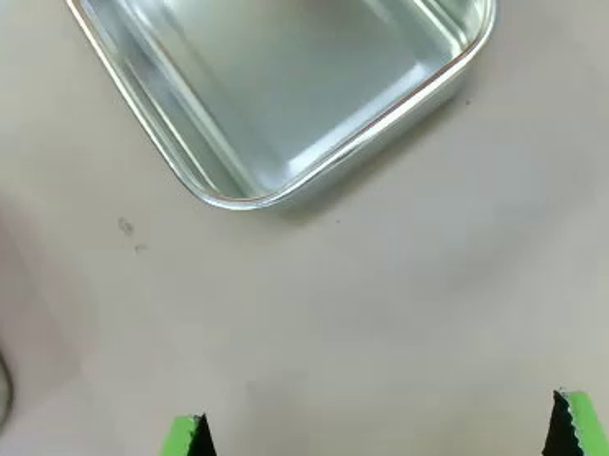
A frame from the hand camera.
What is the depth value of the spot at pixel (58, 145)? 11.0 in.
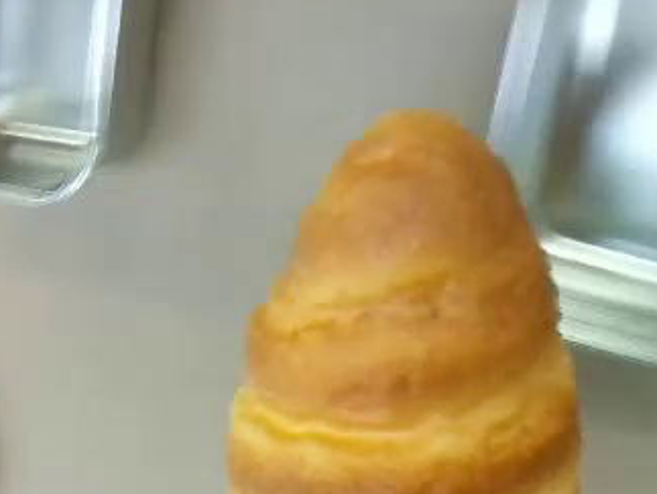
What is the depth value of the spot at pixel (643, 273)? 10.6 in.
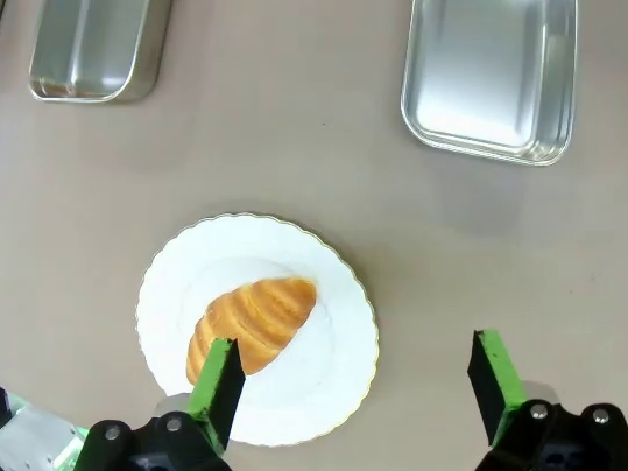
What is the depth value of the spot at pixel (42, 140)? 14.7 in.
